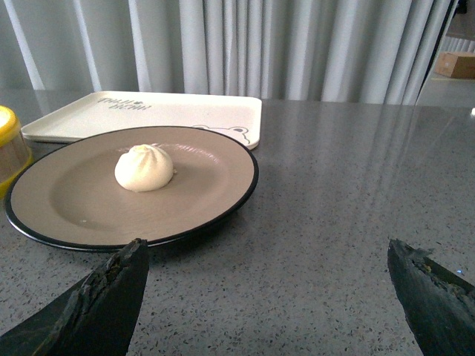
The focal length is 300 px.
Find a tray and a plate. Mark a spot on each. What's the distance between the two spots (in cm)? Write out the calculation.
Tray: pixel (186, 111), depth ≈ 60.6 cm
Plate: pixel (208, 179), depth ≈ 31.4 cm
Difference across the image ≈ 16.0 cm
Depth difference = 60.6 - 31.4 = 29.2 cm
Distance = √(difference across the image² + depth difference²) = √(16.0² + 29.2²) = 33.3 cm
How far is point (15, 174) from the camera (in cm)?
33.8
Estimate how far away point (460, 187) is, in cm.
36.8
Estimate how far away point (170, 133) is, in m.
0.380
